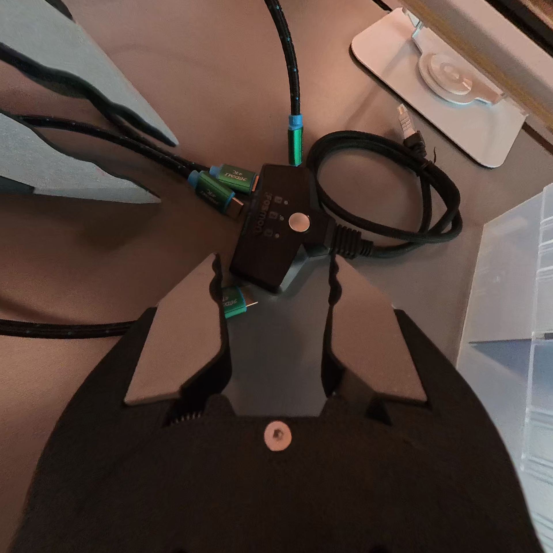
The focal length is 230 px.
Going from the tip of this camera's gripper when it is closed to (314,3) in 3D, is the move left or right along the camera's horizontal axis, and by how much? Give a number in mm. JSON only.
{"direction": "right", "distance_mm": 46}

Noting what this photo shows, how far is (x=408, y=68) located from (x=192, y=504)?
0.42 m

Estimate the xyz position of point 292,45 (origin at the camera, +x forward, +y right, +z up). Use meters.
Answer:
(0.145, 0.010, 0.144)

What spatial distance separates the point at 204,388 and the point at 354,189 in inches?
8.10

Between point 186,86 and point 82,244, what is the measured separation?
160 mm

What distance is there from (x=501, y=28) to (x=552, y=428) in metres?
0.25

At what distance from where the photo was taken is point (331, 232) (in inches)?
6.18

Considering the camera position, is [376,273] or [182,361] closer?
[182,361]

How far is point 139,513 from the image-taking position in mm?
40

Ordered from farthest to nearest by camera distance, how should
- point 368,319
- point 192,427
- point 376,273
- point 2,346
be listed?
point 376,273, point 2,346, point 368,319, point 192,427

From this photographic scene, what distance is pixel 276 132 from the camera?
210 millimetres

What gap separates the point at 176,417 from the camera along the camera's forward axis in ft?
0.20

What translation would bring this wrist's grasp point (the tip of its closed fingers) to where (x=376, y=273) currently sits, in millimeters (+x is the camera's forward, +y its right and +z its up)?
(39, 83, -11)

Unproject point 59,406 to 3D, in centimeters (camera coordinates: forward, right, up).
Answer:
(12.2, -11.4, -6.8)

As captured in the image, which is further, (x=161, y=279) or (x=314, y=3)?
(x=314, y=3)

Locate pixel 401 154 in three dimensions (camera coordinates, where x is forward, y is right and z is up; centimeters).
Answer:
(22.5, 12.1, 11.8)

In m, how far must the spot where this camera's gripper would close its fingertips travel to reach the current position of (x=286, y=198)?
0.04

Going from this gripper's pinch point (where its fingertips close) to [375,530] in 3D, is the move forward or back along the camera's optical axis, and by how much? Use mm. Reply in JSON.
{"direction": "back", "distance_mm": 115}

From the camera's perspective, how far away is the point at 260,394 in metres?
0.15

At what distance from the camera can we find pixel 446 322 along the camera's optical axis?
0.19 metres

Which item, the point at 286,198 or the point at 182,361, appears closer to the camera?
the point at 182,361

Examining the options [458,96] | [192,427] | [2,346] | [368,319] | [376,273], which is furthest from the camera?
[458,96]

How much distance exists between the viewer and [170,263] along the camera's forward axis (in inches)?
6.14

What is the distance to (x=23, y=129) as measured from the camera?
9.9cm

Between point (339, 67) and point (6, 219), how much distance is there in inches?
12.87

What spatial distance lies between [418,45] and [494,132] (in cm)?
14.5

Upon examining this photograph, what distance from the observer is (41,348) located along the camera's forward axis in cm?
12.7
